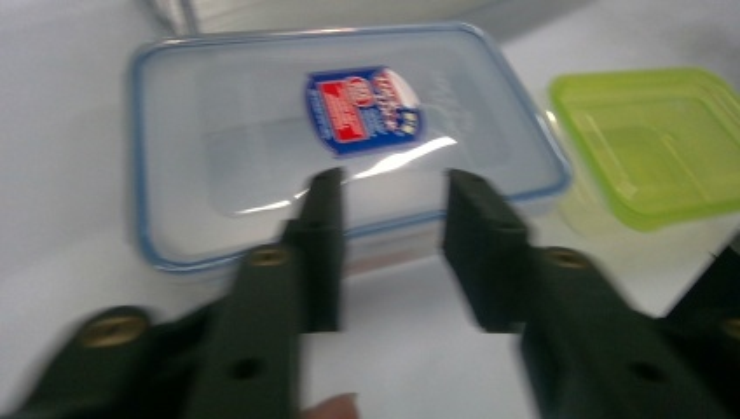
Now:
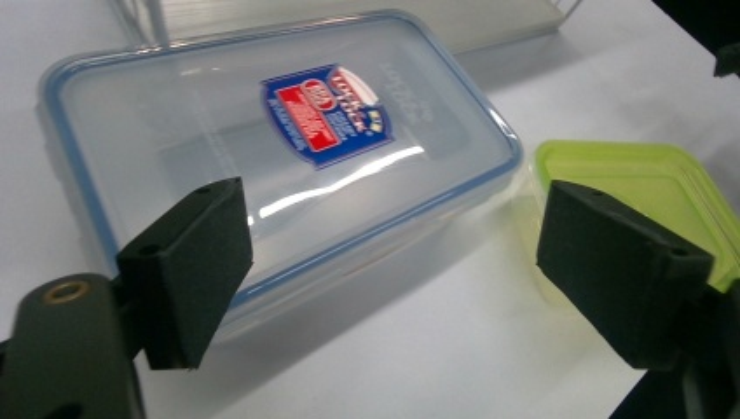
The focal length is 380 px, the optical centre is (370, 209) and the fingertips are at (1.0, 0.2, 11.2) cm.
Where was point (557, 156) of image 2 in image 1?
[572, 90]
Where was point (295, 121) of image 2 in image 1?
[328, 112]
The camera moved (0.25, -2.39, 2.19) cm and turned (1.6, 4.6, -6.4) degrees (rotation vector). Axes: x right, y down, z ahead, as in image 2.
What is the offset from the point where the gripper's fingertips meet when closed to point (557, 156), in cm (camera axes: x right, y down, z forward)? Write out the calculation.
In image 1: (572, 90)
Lens distortion: small
Without the rotation = (572, 90) rotated by (-1.6, -4.6, 6.4) degrees = (544, 126)
Disparity in y = 126 − 156 = -30 px
Pixels from centre = 126 − 209 = -83 px
Depth = (focal length × move down − pixels from centre × move ahead) / disparity = (380 × (-2.39) − (-83) × 2.19) / (-30) = (-908.2 − (-181.77)) / (-30) = -726.43 / (-30) = 24.2 cm
Right of the camera = (x − centre x) × depth / focal length = (557 − 370) × 24.2 / 380 = 11.9 cm
Down from the camera = (y − centre y) × depth / focal length = (156 − 209) × 24.2 / 380 = -3.4 cm
Offset = (right, down, depth) − fingertips = (11.9, -3.4, 24.2) − (1.0, 0.2, 11.2) = (10.9, -3.6, 13.0) cm
Is that point where the fingertips would close? no
